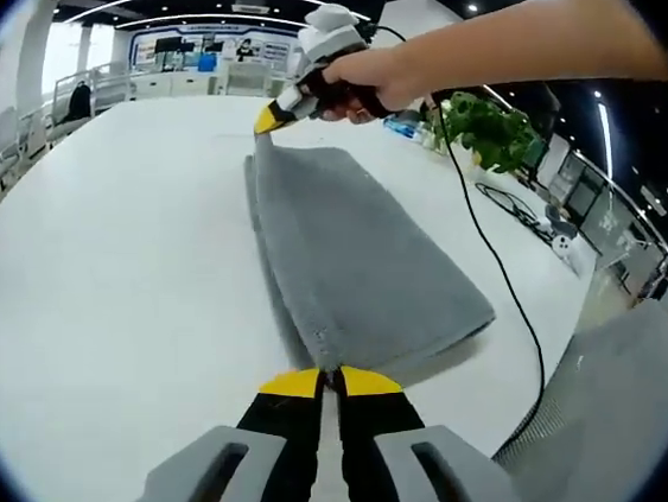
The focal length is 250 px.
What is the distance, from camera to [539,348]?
0.202 meters

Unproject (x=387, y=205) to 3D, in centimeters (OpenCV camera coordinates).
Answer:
(6.3, -5.3, 28.9)

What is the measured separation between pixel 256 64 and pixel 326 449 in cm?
286.5

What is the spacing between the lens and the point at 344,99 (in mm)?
264

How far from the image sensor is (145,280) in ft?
0.499

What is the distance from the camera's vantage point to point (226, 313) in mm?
157

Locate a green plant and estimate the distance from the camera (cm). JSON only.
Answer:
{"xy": [485, 129], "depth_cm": 61.1}

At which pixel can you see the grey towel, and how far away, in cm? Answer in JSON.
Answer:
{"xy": [355, 262], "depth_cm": 20.8}

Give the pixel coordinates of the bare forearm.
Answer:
[527,43]

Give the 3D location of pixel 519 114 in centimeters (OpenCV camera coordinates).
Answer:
(60.9, -45.9, 57.3)

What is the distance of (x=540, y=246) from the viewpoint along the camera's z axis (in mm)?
477

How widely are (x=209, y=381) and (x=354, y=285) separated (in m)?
0.122

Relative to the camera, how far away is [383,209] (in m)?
0.281

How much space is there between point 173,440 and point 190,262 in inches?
5.33

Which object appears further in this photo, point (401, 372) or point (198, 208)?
point (198, 208)

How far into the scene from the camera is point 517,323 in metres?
0.230

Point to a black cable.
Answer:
[491,251]

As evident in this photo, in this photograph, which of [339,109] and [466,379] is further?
[339,109]

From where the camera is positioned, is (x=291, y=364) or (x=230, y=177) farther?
(x=230, y=177)

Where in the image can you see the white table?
[112, 310]

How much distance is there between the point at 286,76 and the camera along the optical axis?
92.86 inches

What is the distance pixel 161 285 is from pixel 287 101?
233 mm
